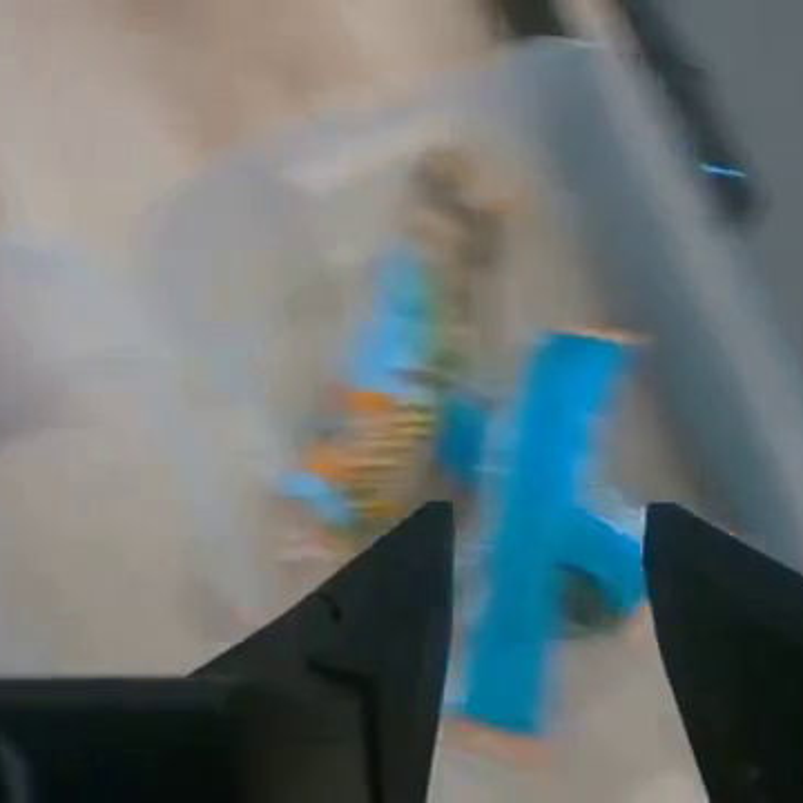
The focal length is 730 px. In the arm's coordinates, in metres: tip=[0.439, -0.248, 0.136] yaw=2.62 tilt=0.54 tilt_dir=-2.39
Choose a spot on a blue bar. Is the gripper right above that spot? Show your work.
Blue bar: pixel (534, 525)
Where the gripper would land: (438, 521)
Offset right in the image ≈ 0.022 m
Offset up in the image ≈ -0.001 m
Image right, in the arm's axes = (cos(yaw), sin(yaw)) = (cos(2.62), sin(2.62)) = (-0.867, 0.498)
Image up, in the arm's axes = (-sin(yaw), cos(yaw)) = (-0.498, -0.867)
Move = offset right × image right + offset up × image up = 0.022 × (-0.867, 0.498) + (-0.001) × (-0.498, -0.867) = (-0.019, 0.012) m
Target = tip + move = (0.439, -0.248) + (-0.019, 0.012) = (0.420, -0.236) m
Length of the move = √((-0.019)² + 0.012²) = 0.022 m
Lined up (within 0.02 m)? 0.022 ≥ 0.02, so no
